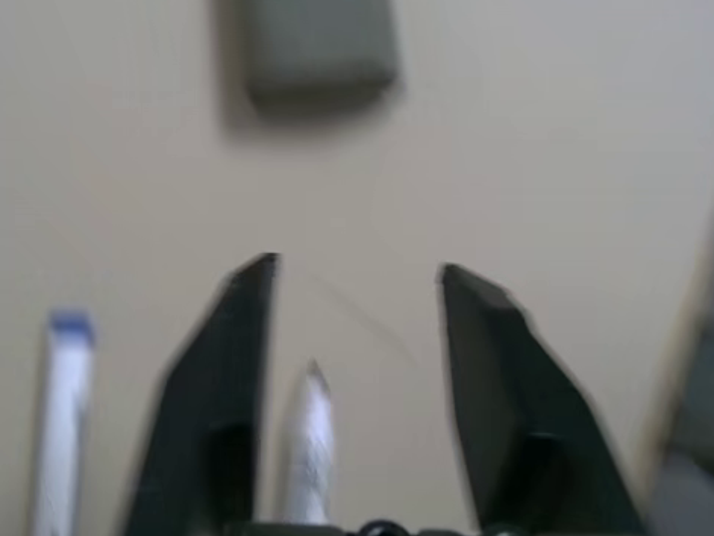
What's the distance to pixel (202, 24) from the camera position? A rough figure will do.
The camera is separated from pixel (202, 24) by 25 cm.

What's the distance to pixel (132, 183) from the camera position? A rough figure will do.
The camera is separated from pixel (132, 183) by 23 cm.

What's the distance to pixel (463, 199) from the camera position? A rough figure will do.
The camera is separated from pixel (463, 199) by 26 cm.

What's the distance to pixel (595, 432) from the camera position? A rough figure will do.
The camera is separated from pixel (595, 432) by 9 cm.

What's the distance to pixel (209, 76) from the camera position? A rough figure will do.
The camera is separated from pixel (209, 76) by 24 cm.

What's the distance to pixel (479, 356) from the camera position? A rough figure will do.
The camera is separated from pixel (479, 356) by 11 cm.

